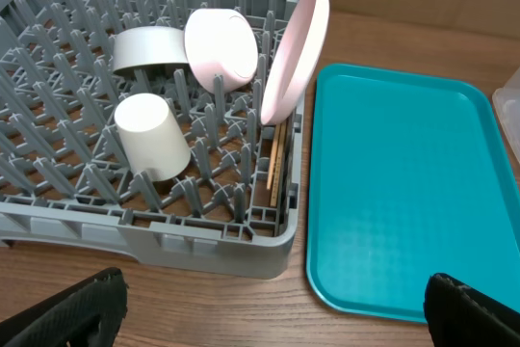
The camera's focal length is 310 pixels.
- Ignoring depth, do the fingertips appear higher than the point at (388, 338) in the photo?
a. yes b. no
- a. yes
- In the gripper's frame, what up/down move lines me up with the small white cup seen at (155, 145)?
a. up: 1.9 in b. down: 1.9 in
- b. down: 1.9 in
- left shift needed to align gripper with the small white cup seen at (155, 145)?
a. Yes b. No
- a. Yes
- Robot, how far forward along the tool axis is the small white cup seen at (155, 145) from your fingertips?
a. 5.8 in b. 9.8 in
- b. 9.8 in
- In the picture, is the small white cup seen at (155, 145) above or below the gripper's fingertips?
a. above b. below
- a. above
